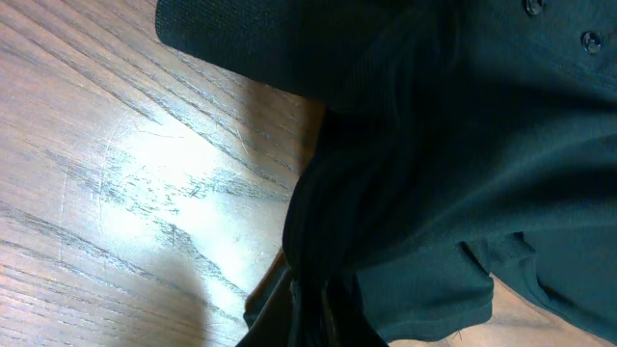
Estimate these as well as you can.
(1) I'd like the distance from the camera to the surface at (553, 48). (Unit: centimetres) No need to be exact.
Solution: 16
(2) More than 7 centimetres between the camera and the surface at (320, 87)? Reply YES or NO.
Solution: YES.
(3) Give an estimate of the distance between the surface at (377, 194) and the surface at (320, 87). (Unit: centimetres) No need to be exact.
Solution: 6
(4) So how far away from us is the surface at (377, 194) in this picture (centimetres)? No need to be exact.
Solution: 16
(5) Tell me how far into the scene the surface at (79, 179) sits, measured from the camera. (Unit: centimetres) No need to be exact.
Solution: 14
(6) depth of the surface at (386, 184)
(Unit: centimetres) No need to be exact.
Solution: 16
